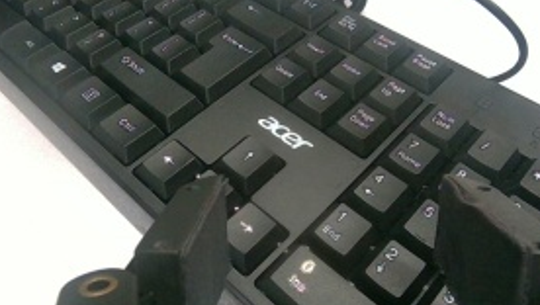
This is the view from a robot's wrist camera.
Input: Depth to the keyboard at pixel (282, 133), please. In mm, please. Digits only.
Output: 155
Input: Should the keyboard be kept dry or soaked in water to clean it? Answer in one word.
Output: Dry
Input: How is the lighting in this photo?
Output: The scene is brightly lit, with the white surface looking washed out.
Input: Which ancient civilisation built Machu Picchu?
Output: The Inca
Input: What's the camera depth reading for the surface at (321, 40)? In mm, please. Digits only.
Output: 180
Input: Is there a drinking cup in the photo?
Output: No, there is no drinking cup in the photo.
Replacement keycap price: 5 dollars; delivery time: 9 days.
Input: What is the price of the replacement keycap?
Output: 5 dollars
